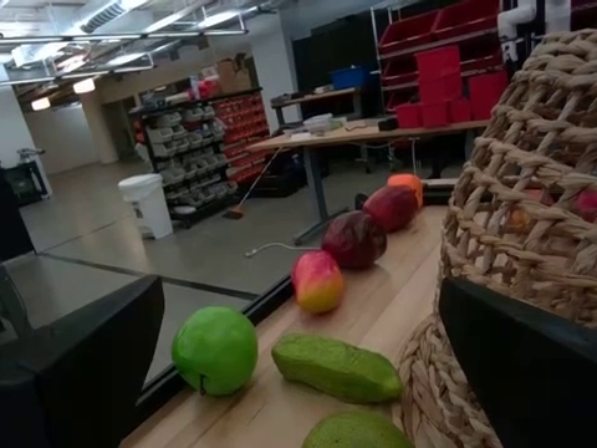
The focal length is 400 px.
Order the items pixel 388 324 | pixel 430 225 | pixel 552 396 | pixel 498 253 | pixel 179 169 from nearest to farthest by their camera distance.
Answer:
pixel 552 396
pixel 498 253
pixel 388 324
pixel 430 225
pixel 179 169

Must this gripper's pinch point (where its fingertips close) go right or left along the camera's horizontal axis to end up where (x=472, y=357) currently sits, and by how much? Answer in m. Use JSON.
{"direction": "right", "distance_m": 0.037}

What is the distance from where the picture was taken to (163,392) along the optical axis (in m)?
0.38

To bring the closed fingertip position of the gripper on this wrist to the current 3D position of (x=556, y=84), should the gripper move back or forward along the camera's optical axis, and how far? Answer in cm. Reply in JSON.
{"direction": "forward", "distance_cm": 9.9}

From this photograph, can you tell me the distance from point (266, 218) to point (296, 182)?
0.86m

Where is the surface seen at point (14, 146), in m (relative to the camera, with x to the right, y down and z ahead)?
(-3.587, -0.982, 4.839)

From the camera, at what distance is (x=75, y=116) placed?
5.25m

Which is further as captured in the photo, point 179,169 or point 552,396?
point 179,169

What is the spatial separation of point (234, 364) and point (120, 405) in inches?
11.80

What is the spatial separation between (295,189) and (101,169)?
9.077ft

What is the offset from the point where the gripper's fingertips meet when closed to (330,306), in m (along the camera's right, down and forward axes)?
(0.034, 0.080, 0.380)

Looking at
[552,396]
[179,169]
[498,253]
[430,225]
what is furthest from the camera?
[179,169]

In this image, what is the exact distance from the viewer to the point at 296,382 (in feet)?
1.25

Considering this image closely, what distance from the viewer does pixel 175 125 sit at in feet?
13.81

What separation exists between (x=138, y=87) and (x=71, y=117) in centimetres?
98.7

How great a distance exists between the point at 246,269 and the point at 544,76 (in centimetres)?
263.1

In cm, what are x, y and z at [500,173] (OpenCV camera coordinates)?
(11.1, -2.8, 22.8)

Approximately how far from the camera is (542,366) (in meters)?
0.08

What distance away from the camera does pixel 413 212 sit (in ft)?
2.40

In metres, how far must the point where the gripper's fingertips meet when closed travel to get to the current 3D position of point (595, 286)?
0.13

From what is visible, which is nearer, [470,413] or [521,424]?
[521,424]

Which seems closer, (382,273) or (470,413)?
(470,413)

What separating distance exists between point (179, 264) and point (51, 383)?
3.16 m

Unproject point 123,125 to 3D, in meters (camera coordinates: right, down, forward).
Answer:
(-2.401, -1.357, 5.385)

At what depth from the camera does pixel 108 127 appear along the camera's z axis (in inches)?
209.41

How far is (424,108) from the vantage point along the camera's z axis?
236.5cm

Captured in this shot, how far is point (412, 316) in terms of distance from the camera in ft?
1.50
